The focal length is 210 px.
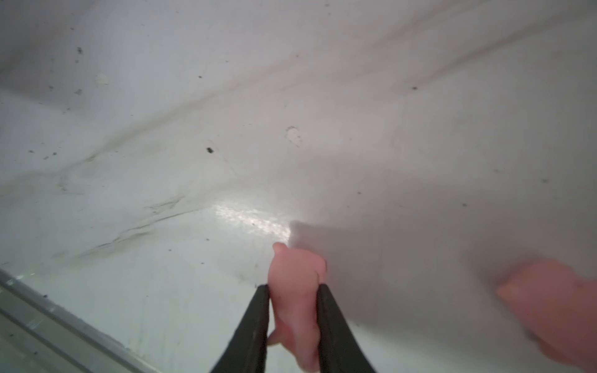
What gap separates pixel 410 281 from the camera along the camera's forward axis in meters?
0.100

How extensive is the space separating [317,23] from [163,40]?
91mm

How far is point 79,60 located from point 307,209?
181 millimetres

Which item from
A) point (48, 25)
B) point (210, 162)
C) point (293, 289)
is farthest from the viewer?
point (48, 25)

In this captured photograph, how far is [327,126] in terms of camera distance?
0.336 feet

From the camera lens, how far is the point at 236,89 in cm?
11.3

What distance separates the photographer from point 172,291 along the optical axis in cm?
14.1

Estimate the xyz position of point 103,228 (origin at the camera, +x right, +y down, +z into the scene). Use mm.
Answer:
(-137, 36, 152)

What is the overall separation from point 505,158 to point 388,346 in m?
0.098

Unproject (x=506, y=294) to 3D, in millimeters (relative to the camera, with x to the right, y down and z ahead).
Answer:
(89, 45, 86)

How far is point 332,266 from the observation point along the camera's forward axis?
0.110 meters

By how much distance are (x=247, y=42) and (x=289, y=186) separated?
0.242 feet

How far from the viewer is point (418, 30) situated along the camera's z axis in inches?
3.50

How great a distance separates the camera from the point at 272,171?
0.113 metres

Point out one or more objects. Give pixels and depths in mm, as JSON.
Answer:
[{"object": "pale pink pig", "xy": [295, 280], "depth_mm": 87}]

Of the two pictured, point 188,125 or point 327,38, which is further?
point 188,125

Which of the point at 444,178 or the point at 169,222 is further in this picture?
the point at 169,222

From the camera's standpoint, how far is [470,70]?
0.086m
